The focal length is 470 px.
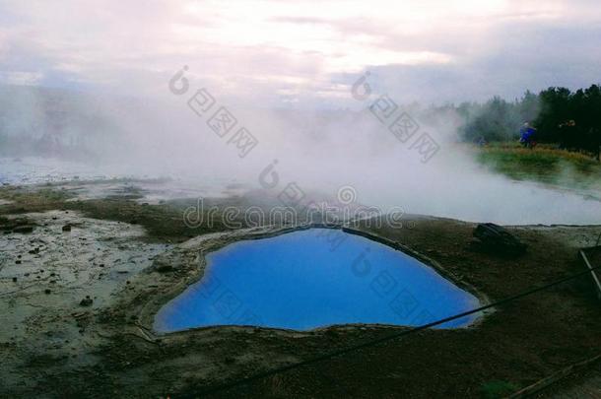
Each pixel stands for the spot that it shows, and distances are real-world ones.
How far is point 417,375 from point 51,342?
4796mm

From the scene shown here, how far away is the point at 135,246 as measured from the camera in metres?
10.2

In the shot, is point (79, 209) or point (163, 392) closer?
point (163, 392)

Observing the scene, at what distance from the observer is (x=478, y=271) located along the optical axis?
9.44m

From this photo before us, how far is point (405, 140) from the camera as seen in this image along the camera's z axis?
2778 centimetres

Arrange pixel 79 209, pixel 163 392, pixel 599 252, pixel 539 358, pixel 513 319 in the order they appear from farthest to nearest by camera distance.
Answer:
1. pixel 79 209
2. pixel 599 252
3. pixel 513 319
4. pixel 539 358
5. pixel 163 392

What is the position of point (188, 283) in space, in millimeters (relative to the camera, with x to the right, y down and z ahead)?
(-2006, 1502, 8438)

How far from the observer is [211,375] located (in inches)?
222

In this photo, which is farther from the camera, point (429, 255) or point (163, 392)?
point (429, 255)

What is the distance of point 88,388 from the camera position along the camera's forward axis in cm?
535

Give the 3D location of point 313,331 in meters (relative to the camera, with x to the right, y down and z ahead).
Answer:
(0.20, 1.95, 6.96)

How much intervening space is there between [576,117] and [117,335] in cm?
3143

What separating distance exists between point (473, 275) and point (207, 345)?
18.1 ft

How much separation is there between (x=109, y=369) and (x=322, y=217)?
8132 millimetres

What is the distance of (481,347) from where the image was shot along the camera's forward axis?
656cm

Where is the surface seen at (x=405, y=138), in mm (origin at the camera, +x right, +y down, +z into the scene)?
(6253, -3640, 28031)

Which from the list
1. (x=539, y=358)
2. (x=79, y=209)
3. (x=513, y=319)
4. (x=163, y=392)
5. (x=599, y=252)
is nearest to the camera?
(x=163, y=392)

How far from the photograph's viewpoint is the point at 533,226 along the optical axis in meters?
12.3

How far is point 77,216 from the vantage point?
12.3m

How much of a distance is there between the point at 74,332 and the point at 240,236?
497 centimetres

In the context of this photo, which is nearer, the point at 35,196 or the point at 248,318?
the point at 248,318

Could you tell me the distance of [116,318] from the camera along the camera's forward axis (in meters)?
6.99

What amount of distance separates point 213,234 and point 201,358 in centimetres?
539
